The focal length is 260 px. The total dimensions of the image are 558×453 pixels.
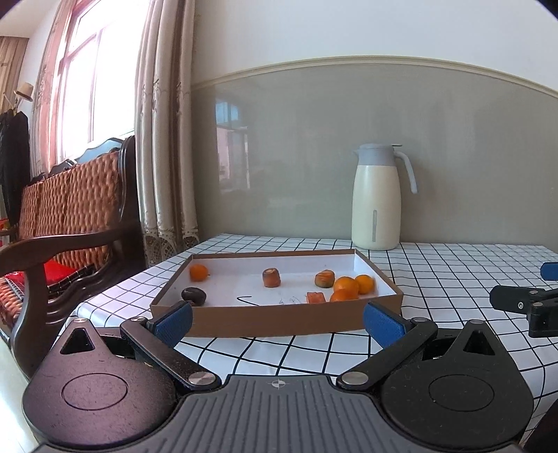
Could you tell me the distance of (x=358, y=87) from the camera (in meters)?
0.65

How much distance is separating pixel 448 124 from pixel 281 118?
0.51 metres

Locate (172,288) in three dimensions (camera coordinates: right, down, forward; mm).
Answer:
(-165, 75, 375)

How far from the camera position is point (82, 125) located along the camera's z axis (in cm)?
116.4

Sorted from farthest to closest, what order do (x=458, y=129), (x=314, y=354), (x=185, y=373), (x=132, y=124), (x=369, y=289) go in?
(x=132, y=124), (x=458, y=129), (x=369, y=289), (x=314, y=354), (x=185, y=373)

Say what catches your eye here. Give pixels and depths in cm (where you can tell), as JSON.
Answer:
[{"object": "checked cloth", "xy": [435, 278], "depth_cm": 44.2}, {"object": "dark fruit", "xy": [194, 296]}]

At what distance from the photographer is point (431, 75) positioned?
565 mm

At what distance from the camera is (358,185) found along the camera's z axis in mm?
635

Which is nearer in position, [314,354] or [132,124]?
[314,354]

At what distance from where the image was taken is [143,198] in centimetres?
77.7

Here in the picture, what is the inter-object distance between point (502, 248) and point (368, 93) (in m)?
0.61

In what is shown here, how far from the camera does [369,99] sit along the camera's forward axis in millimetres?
648

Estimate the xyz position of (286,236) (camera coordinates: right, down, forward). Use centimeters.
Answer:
(2.2, -1.3, 82.1)

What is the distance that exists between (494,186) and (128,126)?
1.53 meters

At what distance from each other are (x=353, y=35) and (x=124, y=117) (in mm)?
1108

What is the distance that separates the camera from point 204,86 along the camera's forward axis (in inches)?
31.09

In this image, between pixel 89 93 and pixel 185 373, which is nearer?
pixel 185 373

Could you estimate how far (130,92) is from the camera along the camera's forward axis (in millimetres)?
1003
